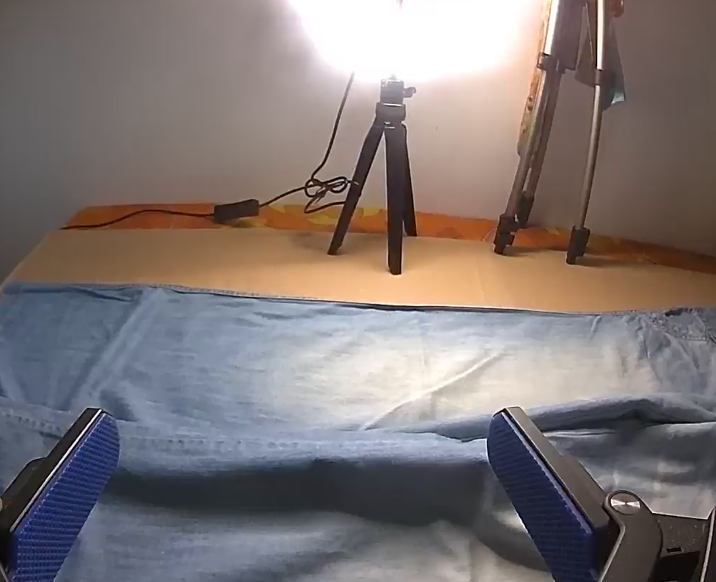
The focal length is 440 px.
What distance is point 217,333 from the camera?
37.6 centimetres

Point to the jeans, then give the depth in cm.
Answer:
(284, 366), 35.2 cm

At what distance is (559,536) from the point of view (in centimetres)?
7.1

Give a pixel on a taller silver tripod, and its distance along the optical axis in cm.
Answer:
(599, 24), 39.9 cm

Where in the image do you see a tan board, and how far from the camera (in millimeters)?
(242, 256), 496 millimeters

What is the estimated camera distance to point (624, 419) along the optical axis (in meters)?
0.291

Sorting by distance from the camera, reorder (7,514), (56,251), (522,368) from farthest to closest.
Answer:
(56,251)
(522,368)
(7,514)

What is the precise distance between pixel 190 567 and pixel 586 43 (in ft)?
2.119

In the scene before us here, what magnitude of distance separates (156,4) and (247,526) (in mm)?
571

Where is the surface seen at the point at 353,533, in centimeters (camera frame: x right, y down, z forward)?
(0.1, 14.4, 23.4)

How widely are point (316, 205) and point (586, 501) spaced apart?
54.7 centimetres

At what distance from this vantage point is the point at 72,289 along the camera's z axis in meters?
0.408

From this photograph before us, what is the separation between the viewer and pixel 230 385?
328mm

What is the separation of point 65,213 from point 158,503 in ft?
1.861

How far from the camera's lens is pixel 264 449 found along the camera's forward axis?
252 millimetres

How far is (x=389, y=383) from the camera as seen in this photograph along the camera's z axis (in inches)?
13.71

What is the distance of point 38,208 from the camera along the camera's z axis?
58.4cm

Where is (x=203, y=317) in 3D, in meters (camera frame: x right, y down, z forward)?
(-0.143, 0.025, 0.393)

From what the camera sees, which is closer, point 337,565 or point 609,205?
point 337,565

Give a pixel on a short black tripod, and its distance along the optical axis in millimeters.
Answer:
(394,191), 473 millimeters

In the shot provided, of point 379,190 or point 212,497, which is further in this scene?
point 379,190
